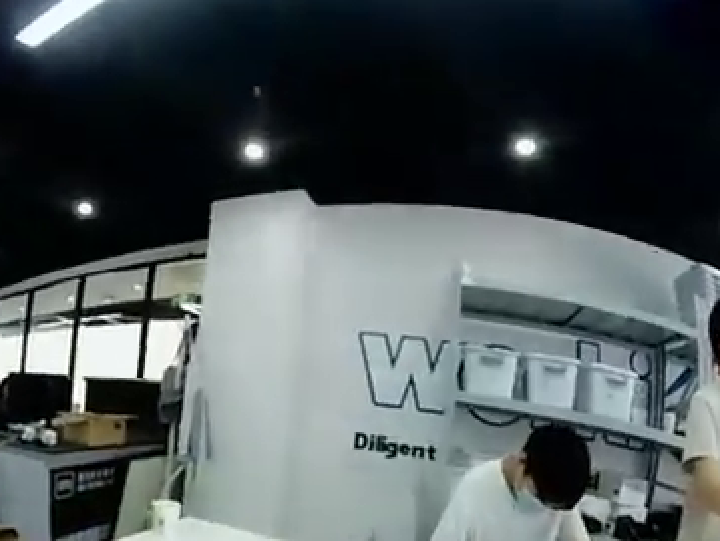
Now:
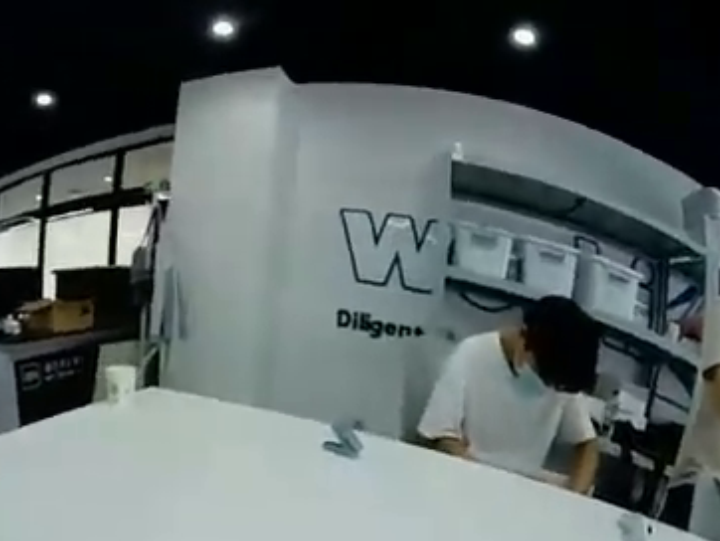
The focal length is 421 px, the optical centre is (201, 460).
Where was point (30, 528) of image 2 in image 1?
out of view
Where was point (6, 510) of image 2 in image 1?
out of view
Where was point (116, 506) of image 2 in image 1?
out of view
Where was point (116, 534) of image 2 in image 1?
out of view
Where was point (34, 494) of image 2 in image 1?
out of view
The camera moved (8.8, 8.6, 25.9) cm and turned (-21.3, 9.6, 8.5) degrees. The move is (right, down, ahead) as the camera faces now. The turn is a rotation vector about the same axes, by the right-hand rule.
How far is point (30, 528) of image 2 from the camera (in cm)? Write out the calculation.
In image 1: out of view, so can't triangulate
Depth by eye: about 44.6 cm
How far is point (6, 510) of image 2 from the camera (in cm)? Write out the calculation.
In image 1: out of view, so can't triangulate
Depth by eye: about 47.9 cm
